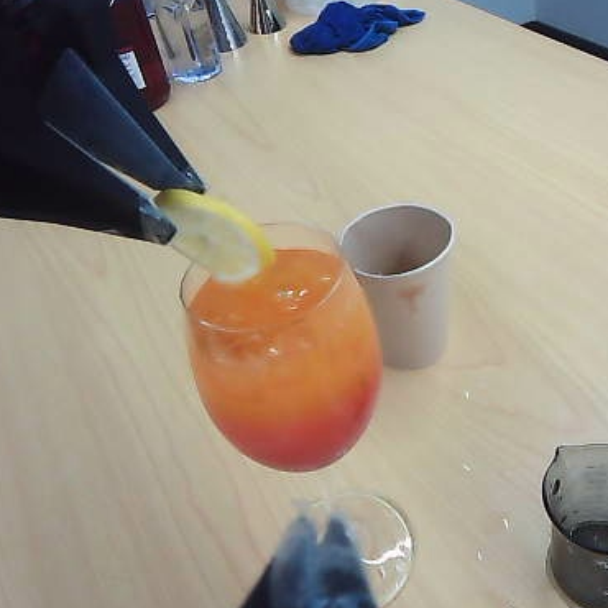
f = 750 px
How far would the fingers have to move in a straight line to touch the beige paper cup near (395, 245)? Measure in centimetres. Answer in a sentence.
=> From the end effector fingertips to the beige paper cup near (395, 245) it is 41.9 cm.
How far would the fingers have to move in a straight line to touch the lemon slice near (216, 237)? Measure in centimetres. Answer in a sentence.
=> From the end effector fingertips to the lemon slice near (216, 237) it is 20.9 cm.
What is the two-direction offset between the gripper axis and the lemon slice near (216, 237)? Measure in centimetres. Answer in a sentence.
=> The sideways and vertical offset from the gripper's axis to the lemon slice near (216, 237) is 6.4 cm left and 6.9 cm down.
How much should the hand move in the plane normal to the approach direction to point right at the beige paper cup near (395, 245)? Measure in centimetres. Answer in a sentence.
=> The in-plane displacement from the gripper axis to the beige paper cup near (395, 245) amounts to 0.3 cm right and 18.9 cm down.
